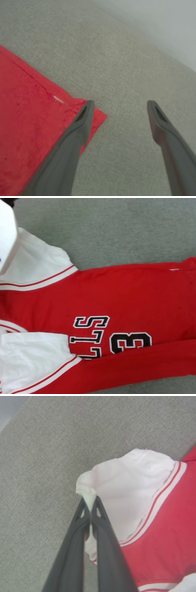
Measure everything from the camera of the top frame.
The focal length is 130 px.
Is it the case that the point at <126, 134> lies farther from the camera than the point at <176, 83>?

No.

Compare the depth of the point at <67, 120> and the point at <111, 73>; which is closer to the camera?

From the camera's viewpoint, the closer of the point at <67, 120> and the point at <111, 73> is the point at <67, 120>.

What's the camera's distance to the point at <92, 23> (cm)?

The point at <92, 23> appears at a camera distance of 29.5 centimeters.

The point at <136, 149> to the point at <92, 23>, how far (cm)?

The actual distance between the point at <136, 149> and the point at <92, 23> is close to 27.2 centimeters.

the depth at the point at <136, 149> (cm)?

Along the camera's viewing axis, the point at <136, 149> is 22.2 centimeters out.

